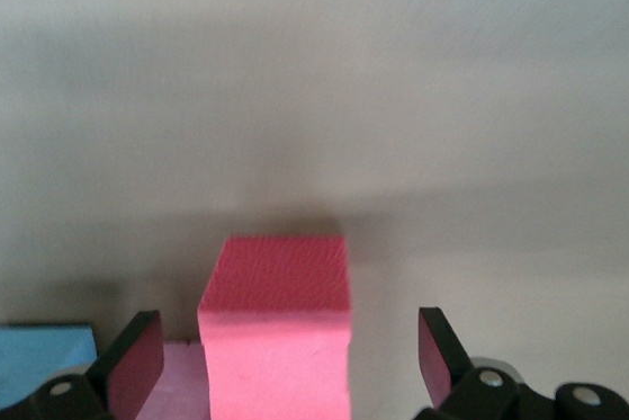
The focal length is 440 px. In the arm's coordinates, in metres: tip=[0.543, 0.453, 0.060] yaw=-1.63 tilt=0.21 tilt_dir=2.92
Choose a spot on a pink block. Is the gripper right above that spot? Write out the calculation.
Pink block: at (276, 309)
Spot straight below the gripper: (291, 316)
Offset right in the image ≈ -0.004 m
Offset up in the image ≈ 0.006 m
Image right, in the arm's axes = (cos(yaw), sin(yaw)) = (cos(-1.63), sin(-1.63)) = (-0.059, -0.998)
Image up, in the arm's axes = (-sin(yaw), cos(yaw)) = (0.998, -0.059)
Move = offset right · image right + offset up · image up = -0.004 · (-0.059, -0.998) + 0.006 · (0.998, -0.059) = (0.006, 0.004) m
Target = tip + move = (0.543, 0.453) + (0.006, 0.004) = (0.549, 0.457) m
Length of the move = √(0.006² + 0.004²) = 0.007 m
Lined up (within 0.02 m)? 0.007 < 0.02, so yes
